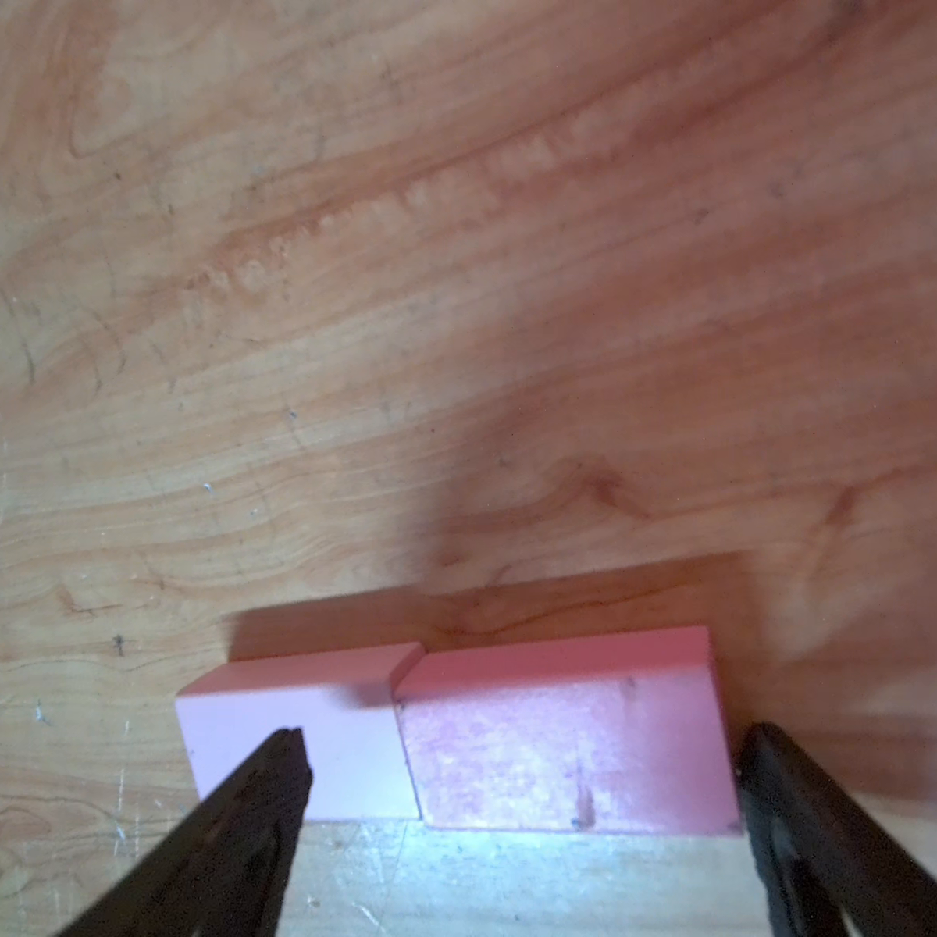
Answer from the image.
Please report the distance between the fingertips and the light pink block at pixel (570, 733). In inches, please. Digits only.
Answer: 0.4
